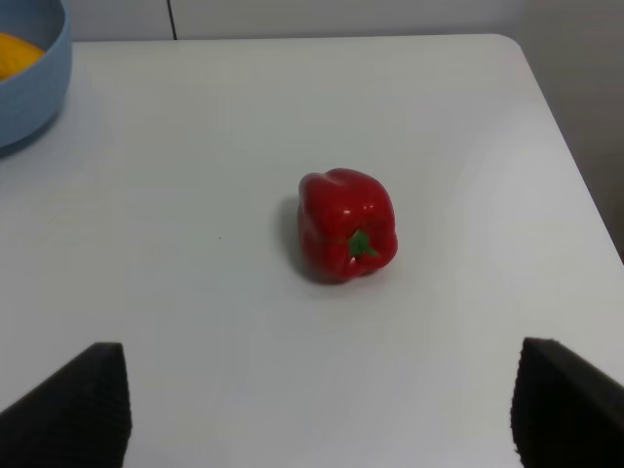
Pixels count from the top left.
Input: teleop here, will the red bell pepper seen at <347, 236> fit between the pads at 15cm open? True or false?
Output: True
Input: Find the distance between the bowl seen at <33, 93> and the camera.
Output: 49.2cm
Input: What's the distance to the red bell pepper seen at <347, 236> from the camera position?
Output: 43.6cm
